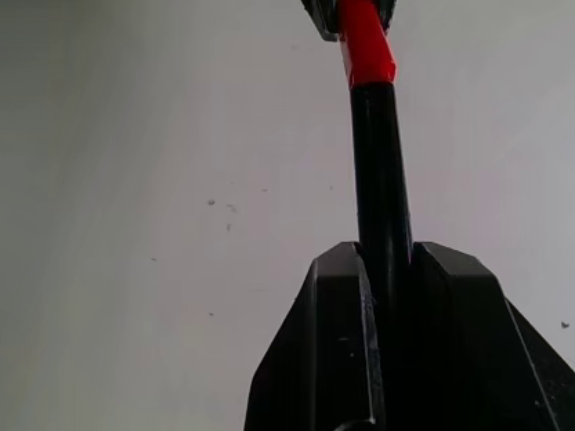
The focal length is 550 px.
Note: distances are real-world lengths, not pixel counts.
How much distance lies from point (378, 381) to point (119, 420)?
0.112m

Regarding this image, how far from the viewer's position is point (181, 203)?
190mm

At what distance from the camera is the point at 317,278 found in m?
0.075

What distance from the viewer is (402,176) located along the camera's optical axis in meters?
0.097

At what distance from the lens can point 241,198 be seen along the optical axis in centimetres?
19.7

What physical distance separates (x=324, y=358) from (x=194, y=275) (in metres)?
0.121

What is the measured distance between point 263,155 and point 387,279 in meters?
0.128

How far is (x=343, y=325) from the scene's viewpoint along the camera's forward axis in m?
0.066

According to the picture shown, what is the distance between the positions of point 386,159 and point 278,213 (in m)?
0.103

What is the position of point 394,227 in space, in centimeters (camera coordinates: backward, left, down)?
(-9.1, -1.8, 0.2)

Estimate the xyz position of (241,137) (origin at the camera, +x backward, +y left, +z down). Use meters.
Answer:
(-0.209, 0.017, -0.029)

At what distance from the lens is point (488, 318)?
0.066 meters

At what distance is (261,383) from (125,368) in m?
0.106

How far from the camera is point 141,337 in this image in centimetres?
16.4

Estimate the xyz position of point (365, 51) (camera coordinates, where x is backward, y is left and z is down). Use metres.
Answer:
(-0.110, -0.016, -0.033)

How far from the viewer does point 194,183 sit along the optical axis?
0.639 feet

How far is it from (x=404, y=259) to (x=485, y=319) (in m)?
0.024

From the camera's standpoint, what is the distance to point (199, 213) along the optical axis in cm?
19.0
